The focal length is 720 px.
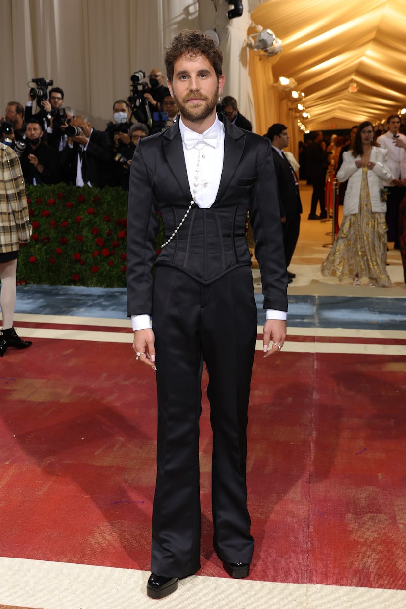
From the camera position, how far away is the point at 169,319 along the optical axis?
2.35m

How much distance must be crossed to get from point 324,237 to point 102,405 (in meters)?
7.96

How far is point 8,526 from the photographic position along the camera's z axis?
9.48ft

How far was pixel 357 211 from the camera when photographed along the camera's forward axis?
7656 millimetres

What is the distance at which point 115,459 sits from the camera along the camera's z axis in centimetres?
349

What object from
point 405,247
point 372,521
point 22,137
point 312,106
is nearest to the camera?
point 372,521

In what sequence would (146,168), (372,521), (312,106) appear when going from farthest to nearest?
(312,106), (372,521), (146,168)

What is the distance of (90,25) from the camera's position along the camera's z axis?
1084 cm

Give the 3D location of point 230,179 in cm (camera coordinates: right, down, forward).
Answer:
(9, -41, 232)

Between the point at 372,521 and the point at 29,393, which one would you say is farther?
the point at 29,393

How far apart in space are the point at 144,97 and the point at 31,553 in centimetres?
629

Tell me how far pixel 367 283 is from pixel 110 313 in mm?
2962

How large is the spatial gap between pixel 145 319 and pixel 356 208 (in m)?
5.69

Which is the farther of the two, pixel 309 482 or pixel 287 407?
pixel 287 407

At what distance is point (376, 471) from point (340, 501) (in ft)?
1.20

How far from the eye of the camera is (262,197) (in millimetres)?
2396

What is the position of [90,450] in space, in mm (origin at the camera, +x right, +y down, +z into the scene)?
(-566, 739, 3613)

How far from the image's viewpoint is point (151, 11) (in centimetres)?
1004

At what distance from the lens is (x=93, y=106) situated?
10.9 metres

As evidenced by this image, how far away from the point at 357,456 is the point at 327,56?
15870 mm

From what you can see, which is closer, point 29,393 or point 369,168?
point 29,393

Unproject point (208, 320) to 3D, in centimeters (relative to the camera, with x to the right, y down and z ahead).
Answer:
(2, 5, 235)

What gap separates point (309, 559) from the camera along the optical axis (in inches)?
104
